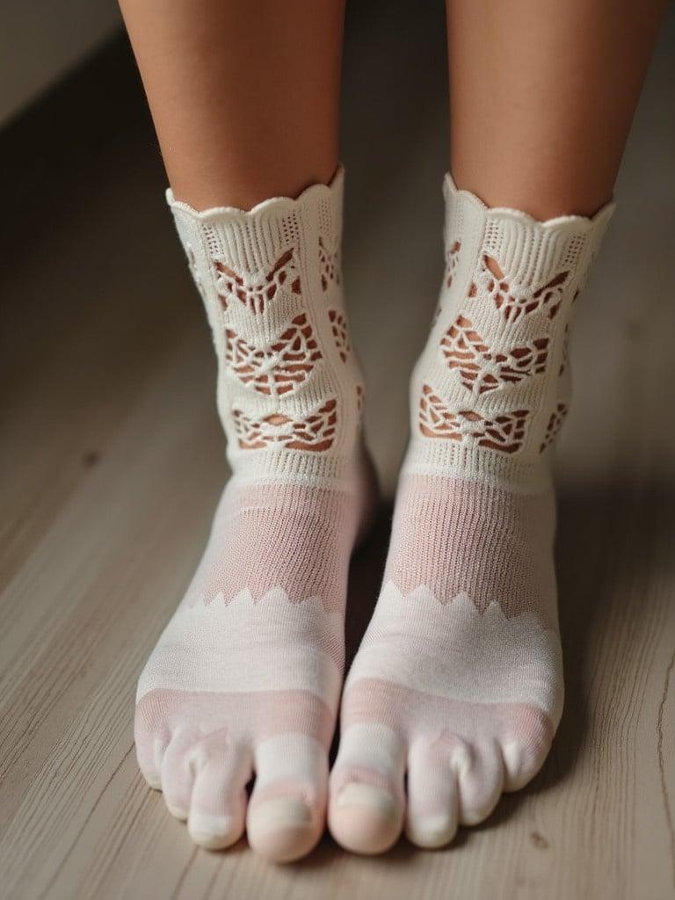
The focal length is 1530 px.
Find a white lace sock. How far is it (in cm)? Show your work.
Location: (264, 537)
Endpoints: (227, 845), (292, 202)
Span in pixels = √((292 − 227)² + (845 − 202)²) = 646 px
Actual span ≈ 30.0 cm
Depth = focal length × actual span / span in pixels = 1530 × 30.0 / 646 = 71.1 cm
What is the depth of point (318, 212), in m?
0.713
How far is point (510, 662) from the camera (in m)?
0.699
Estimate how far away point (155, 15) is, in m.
0.650
